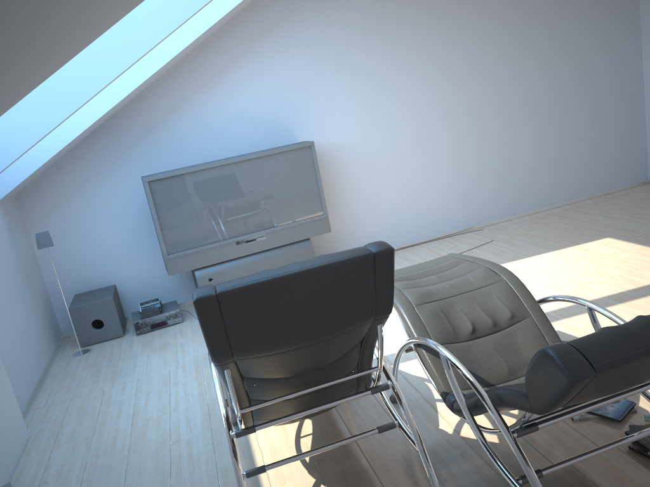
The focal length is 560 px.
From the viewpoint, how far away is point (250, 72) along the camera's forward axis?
574cm

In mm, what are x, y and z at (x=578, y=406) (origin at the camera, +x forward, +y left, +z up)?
(2243, -1011, -651)

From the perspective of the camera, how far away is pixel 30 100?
3.43 m

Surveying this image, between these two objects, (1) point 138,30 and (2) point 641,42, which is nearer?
(1) point 138,30

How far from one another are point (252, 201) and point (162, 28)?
2.22 meters

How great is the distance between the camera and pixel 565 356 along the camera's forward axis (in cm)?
165

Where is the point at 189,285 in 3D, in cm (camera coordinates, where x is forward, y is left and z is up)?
(597, 144, -45)

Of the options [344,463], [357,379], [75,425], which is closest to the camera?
[357,379]

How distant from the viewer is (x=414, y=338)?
9.02 feet

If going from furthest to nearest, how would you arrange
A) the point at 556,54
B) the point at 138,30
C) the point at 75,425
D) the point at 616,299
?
the point at 556,54, the point at 616,299, the point at 75,425, the point at 138,30

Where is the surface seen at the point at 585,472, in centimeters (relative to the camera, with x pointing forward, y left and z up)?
(250, -116, -102)

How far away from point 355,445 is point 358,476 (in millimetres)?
259

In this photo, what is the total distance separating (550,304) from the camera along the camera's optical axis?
4290 millimetres

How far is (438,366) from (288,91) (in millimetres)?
3933

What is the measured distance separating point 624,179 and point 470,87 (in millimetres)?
2514

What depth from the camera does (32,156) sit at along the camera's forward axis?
4737 millimetres

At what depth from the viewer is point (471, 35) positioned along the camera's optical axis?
20.6 ft

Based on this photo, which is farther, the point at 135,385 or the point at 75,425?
the point at 135,385

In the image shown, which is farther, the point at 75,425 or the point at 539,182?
the point at 539,182

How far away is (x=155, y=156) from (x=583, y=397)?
480 centimetres

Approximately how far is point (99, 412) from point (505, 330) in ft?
9.31

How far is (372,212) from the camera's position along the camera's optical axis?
6.37m

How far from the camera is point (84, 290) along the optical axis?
5.70 metres
